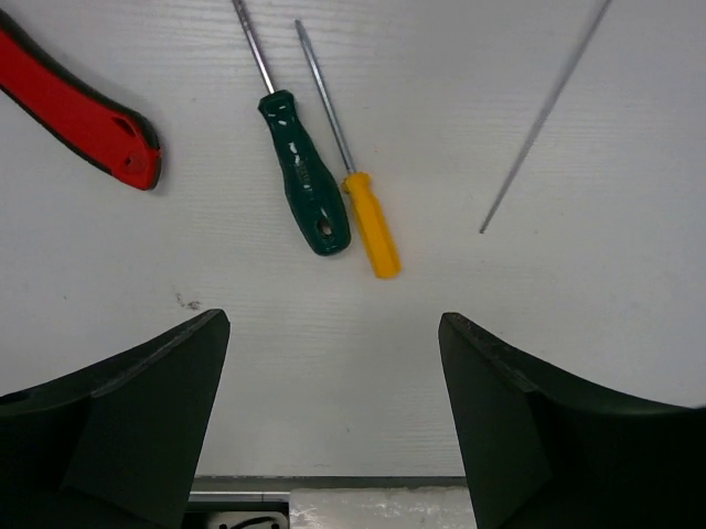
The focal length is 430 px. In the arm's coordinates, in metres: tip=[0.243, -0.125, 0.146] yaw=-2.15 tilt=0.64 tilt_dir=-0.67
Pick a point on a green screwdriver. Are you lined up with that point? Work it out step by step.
Green screwdriver: pixel (303, 187)
Where the gripper would land if it went straight down: (327, 254)
Offset right in the image ~ -0.013 m
Offset up in the image ~ 0.040 m
Image right, in the arm's axes = (cos(yaw), sin(yaw)) = (cos(-2.15), sin(-2.15)) = (-0.547, -0.837)
Image up, in the arm's axes = (-sin(yaw), cos(yaw)) = (0.837, -0.547)
Move = offset right * image right + offset up * image up = -0.013 * (-0.547, -0.837) + 0.040 * (0.837, -0.547) = (0.041, -0.011) m
Target = tip + move = (0.243, -0.125) + (0.041, -0.011) = (0.284, -0.136) m
Length of the move = sqrt(0.041**2 + (-0.011)**2) = 0.042 m
Lined up (within 0.02 m)? 0.042 >= 0.02, so no
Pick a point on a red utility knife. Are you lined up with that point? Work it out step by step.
Red utility knife: pixel (83, 116)
Where the gripper would land if it went straight down: (327, 254)
Offset right in the image ~ -0.134 m
Offset up in the image ~ 0.079 m
Image right, in the arm's axes = (cos(yaw), sin(yaw)) = (cos(-2.15), sin(-2.15)) = (-0.547, -0.837)
Image up, in the arm's axes = (-sin(yaw), cos(yaw)) = (0.837, -0.547)
Move = offset right * image right + offset up * image up = -0.134 * (-0.547, -0.837) + 0.079 * (0.837, -0.547) = (0.139, 0.069) m
Target = tip + move = (0.243, -0.125) + (0.139, 0.069) = (0.382, -0.056) m
Length of the move = sqrt(0.139**2 + 0.069**2) = 0.155 m
Lined up (within 0.02 m)? 0.155 >= 0.02, so no
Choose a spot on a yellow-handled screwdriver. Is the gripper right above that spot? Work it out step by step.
Yellow-handled screwdriver: pixel (370, 220)
Where the gripper would land if it went straight down: (327, 254)
Offset right in the image ~ 0.027 m
Offset up in the image ~ 0.020 m
Image right, in the arm's axes = (cos(yaw), sin(yaw)) = (cos(-2.15), sin(-2.15)) = (-0.547, -0.837)
Image up, in the arm's axes = (-sin(yaw), cos(yaw)) = (0.837, -0.547)
Move = offset right * image right + offset up * image up = 0.027 * (-0.547, -0.837) + 0.020 * (0.837, -0.547) = (0.002, -0.034) m
Target = tip + move = (0.243, -0.125) + (0.002, -0.034) = (0.245, -0.159) m
Length of the move = sqrt(0.002**2 + (-0.034)**2) = 0.034 m
Lined up (within 0.02 m)? 0.034 >= 0.02, so no
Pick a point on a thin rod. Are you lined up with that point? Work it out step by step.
Thin rod: pixel (546, 110)
Where the gripper would land if it went straight down: (327, 254)
Offset right in the image ~ 0.137 m
Offset up in the image ~ 0.087 m
Image right, in the arm's axes = (cos(yaw), sin(yaw)) = (cos(-2.15), sin(-2.15)) = (-0.547, -0.837)
Image up, in the arm's axes = (-sin(yaw), cos(yaw)) = (0.837, -0.547)
Move = offset right * image right + offset up * image up = 0.137 * (-0.547, -0.837) + 0.087 * (0.837, -0.547) = (-0.002, -0.162) m
Target = tip + move = (0.243, -0.125) + (-0.002, -0.162) = (0.241, -0.287) m
Length of the move = sqrt((-0.002)**2 + (-0.162)**2) = 0.162 m
Lined up (within 0.02 m)? 0.162 >= 0.02, so no
